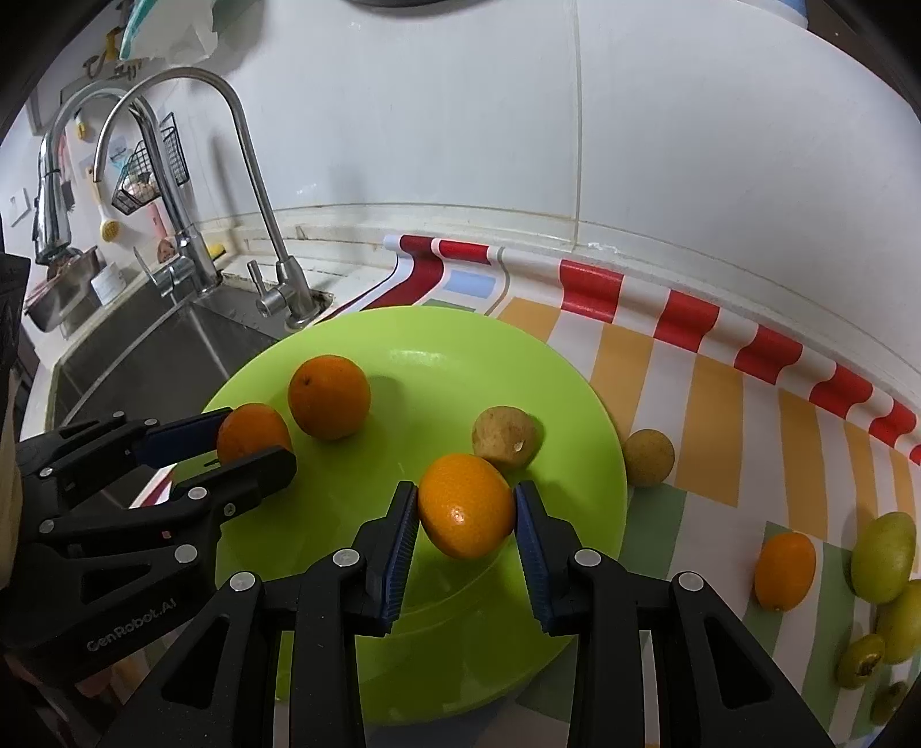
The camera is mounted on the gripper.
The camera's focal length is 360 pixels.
> How wide does the brighter orange measure?
3.0cm
> what's the real distance the brownish fruit at (505, 436) to the striped mat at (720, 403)
(A) 6.6cm
(B) 14.2cm
(B)
> Where along the depth axis is the brownish fruit, counting from the camera?
(A) 14.4cm
(B) 7.0cm
(C) 29.4cm
(A)
